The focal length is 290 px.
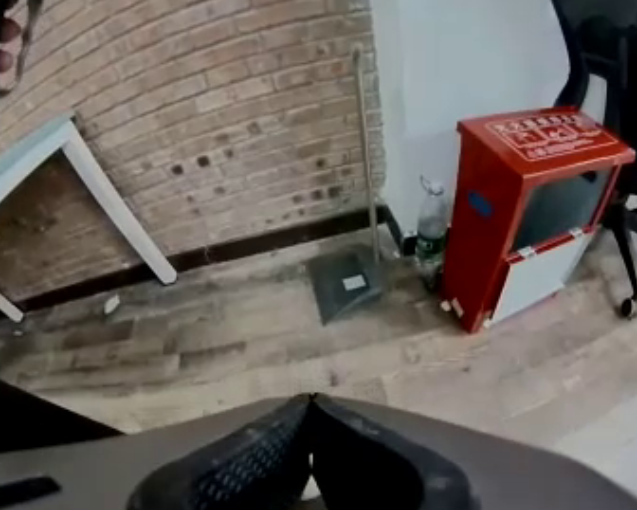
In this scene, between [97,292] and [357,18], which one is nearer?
[357,18]

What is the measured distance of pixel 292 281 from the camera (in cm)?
101.8

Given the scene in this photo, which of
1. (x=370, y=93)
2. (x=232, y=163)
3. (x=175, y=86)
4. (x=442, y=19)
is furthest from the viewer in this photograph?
(x=232, y=163)

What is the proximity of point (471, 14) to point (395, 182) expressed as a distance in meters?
0.534

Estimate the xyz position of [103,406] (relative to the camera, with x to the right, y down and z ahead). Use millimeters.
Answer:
(-740, 523, 777)

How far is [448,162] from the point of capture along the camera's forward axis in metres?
0.769

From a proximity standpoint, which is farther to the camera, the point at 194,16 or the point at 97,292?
the point at 97,292

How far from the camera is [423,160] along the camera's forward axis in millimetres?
758

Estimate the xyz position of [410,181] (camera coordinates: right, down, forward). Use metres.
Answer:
(0.270, -0.217, 0.807)

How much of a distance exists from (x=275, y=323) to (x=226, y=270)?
0.358 meters

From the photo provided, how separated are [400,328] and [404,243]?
1.005 feet

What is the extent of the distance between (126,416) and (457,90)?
1356 mm

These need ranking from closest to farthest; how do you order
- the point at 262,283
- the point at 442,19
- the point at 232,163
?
the point at 442,19 < the point at 232,163 < the point at 262,283

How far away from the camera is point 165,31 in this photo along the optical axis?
1.942 feet

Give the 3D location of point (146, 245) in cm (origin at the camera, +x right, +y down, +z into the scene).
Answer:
(-65.9, -3.7, 100.2)

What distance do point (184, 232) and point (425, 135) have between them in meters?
0.906

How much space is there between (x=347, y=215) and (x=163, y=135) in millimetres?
705

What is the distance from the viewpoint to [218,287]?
1.066 meters

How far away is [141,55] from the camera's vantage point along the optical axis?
0.618 m

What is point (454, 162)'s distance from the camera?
0.768 metres

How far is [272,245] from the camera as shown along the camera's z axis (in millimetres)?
1138

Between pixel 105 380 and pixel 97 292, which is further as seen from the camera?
pixel 97 292

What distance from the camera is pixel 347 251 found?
1.073 meters
